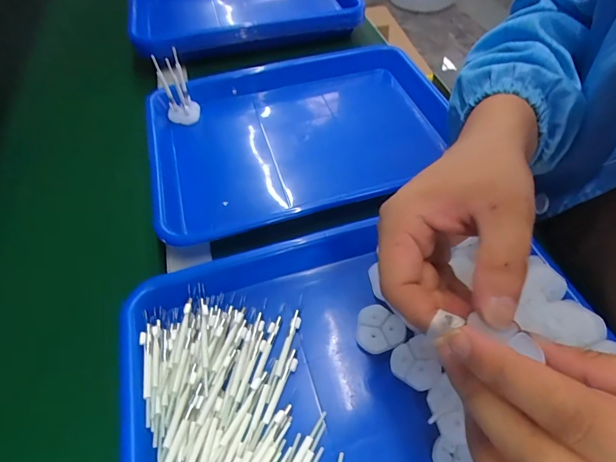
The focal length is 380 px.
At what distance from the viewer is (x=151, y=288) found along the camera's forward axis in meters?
0.29

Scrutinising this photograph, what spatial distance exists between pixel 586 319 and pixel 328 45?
51.7cm

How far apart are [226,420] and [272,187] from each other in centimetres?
22.1

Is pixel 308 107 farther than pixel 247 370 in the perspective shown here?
Yes

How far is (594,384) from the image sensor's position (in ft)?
0.52

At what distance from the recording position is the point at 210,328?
0.29 m

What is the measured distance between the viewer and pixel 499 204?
18.8cm

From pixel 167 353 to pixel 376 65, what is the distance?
1.434 feet

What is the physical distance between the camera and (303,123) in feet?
1.49

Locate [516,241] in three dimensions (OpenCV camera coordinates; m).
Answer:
(0.099, 0.005, 0.175)

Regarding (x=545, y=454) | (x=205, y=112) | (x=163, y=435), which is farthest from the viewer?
(x=205, y=112)

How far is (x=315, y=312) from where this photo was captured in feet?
1.00

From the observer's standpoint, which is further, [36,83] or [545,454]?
[36,83]

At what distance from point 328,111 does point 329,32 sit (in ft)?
0.54

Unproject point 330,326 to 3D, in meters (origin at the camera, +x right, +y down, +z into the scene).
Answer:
(0.018, 0.076, 0.299)

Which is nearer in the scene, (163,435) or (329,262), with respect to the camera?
(163,435)

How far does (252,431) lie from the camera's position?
0.25 m

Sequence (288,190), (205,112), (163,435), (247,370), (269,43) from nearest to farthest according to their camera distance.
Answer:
(163,435) → (247,370) → (288,190) → (205,112) → (269,43)

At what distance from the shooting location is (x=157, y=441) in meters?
0.24

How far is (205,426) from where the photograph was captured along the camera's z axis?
24.7 cm

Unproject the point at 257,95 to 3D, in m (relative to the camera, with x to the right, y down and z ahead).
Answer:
(-0.064, -0.174, 0.486)

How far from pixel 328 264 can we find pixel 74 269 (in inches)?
21.95

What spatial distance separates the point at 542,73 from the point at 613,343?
189 mm
